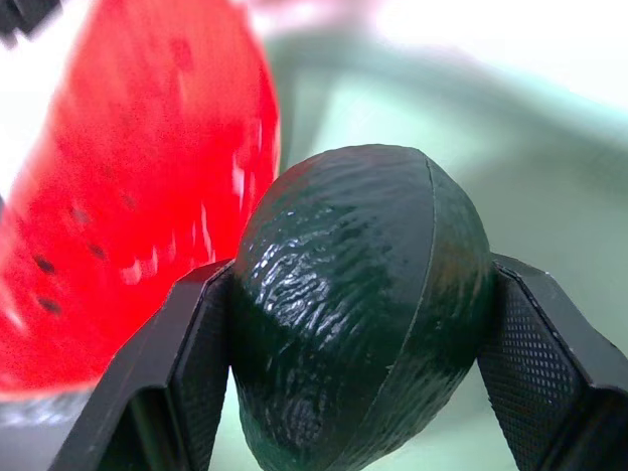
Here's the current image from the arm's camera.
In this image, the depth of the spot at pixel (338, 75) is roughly 16.2 centimetres.
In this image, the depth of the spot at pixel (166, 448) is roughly 6.1 centimetres.
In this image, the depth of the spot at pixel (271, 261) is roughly 7.3 centimetres.
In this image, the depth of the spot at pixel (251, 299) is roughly 7.4 centimetres.
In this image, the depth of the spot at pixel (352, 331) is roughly 6.4 centimetres.
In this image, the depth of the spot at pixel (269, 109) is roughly 15.1 centimetres.
